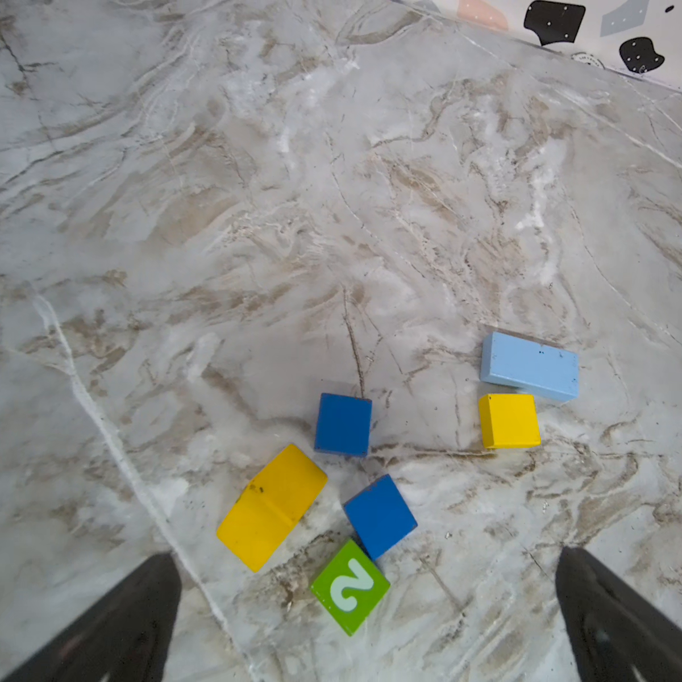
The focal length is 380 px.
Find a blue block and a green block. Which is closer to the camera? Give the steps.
Blue block: pixel (531, 365), depth: about 24.9 cm
Green block: pixel (349, 588), depth: about 19.3 cm
Comparison: 19.3 < 24.9
Closer to the camera: green block
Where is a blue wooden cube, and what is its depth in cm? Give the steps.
Position in the image: (345, 413)
Edge pixels: (317, 421), (369, 428)
Apparent span = sqrt((369 - 317)^2 + (428 - 421)^2) = 52 px
Physical span: about 2.9 cm
Depth = focal length * physical span / apparent span = 380 * 2.9 / 52 = 21.2 cm
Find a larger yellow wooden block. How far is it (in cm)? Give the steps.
Position in the image: (277, 498)
Edge pixels: (247, 486), (295, 525)
Apparent span = sqrt((295 - 247)^2 + (525 - 486)^2) = 62 px
Physical span: about 2.9 cm
Depth = focal length * physical span / apparent span = 380 * 2.9 / 62 = 17.8 cm
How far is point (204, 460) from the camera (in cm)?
21.3
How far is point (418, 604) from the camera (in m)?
0.210
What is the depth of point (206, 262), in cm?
24.9
